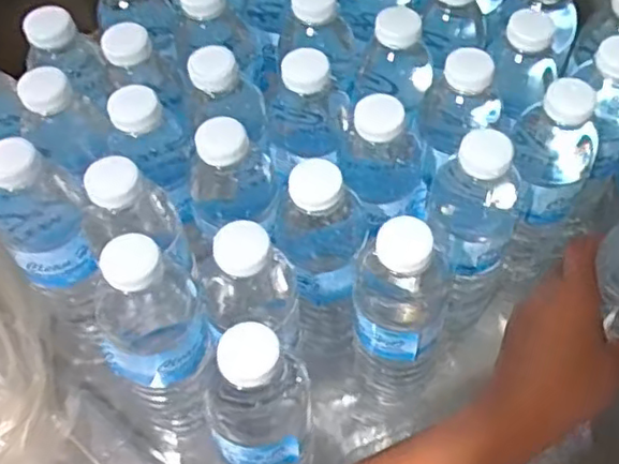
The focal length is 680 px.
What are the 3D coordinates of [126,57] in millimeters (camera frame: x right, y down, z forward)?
(-124, -119, 470)

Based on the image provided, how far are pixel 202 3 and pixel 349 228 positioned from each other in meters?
0.190

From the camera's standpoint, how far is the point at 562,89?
1.362 feet

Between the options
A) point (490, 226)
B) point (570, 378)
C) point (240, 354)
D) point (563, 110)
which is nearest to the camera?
point (240, 354)

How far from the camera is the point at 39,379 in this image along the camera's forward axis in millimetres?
517

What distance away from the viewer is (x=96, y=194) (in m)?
0.397

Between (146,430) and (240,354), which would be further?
(146,430)

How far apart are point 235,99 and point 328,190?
4.83 inches

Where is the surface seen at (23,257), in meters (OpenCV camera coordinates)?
(-0.189, 0.017, 0.465)

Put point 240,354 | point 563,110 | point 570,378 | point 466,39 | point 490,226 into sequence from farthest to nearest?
point 466,39 → point 490,226 → point 563,110 → point 570,378 → point 240,354

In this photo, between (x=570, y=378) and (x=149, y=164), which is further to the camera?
(x=149, y=164)

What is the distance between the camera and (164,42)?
523 millimetres

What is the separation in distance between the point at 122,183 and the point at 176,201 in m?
0.071

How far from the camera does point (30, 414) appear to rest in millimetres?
505

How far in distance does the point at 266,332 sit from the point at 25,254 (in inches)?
8.26

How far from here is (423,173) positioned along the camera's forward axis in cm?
46.8

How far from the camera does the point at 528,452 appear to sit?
360mm

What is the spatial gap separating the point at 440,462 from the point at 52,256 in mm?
282

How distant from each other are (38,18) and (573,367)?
40.8 cm

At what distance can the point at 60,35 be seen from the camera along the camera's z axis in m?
0.477

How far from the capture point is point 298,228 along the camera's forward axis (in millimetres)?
453

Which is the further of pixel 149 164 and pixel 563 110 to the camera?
pixel 149 164

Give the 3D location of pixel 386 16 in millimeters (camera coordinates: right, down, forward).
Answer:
(53, -148, 463)
